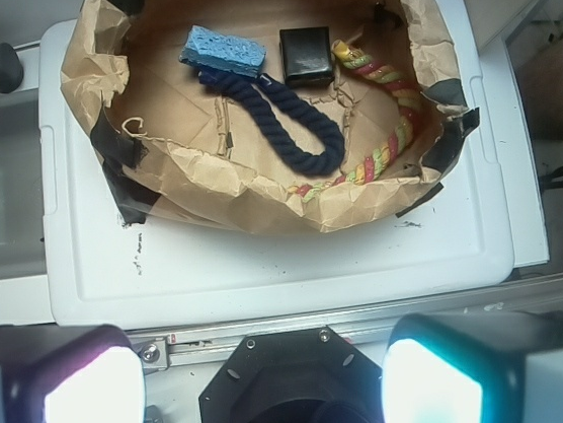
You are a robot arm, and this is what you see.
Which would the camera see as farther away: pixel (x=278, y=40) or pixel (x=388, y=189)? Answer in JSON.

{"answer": "pixel (x=278, y=40)"}

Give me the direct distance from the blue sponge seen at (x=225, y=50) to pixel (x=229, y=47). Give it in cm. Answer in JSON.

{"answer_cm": 0.5}

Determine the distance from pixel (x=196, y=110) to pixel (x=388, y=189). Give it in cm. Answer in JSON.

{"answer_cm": 18.9}

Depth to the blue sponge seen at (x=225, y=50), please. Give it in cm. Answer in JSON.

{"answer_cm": 29.2}

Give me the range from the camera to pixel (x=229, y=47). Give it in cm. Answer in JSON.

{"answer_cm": 29.4}

